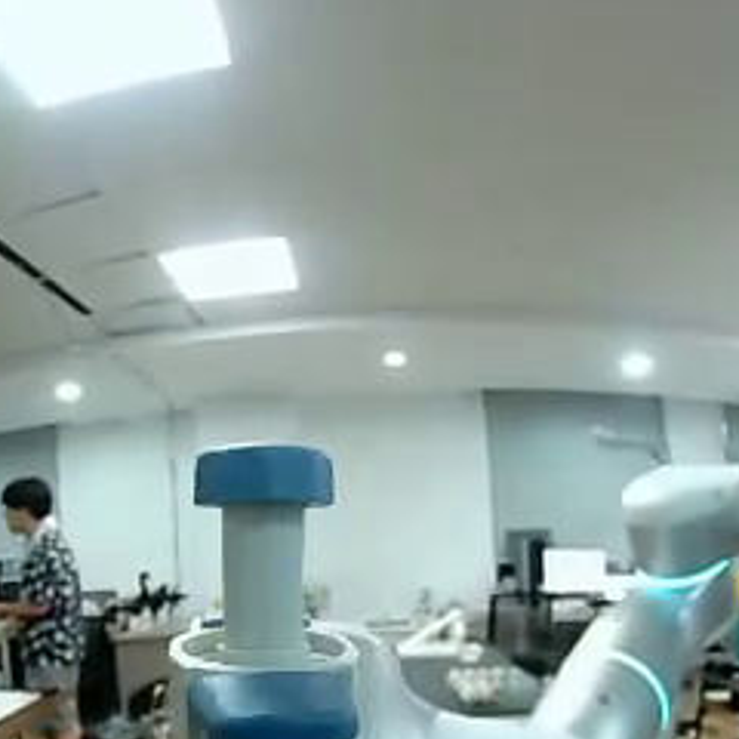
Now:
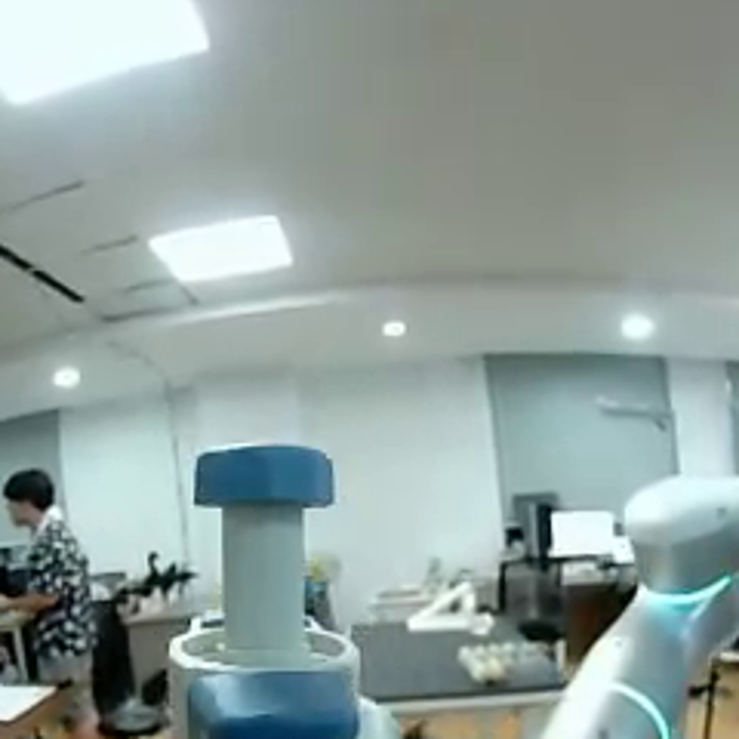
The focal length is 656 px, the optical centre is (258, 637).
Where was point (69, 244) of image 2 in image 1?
[80, 255]
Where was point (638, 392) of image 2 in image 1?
[635, 426]
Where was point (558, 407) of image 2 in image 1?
[555, 443]
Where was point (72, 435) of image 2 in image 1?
[70, 451]
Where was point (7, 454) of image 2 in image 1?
[5, 465]
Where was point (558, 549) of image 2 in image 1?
[549, 585]
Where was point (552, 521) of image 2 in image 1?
[544, 558]
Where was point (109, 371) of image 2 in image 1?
[111, 388]
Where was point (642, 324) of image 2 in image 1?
[640, 362]
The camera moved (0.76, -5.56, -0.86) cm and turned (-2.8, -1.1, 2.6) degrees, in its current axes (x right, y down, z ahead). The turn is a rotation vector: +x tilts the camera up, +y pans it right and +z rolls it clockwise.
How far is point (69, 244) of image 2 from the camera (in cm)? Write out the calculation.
Same point in image 1: (80, 255)
Lens distortion: too large to triangulate
Depth by eye ~ 241.9 cm
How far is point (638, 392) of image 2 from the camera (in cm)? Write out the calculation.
Same point in image 1: (635, 426)
Lens distortion: too large to triangulate
Depth by eye ~ 465.2 cm
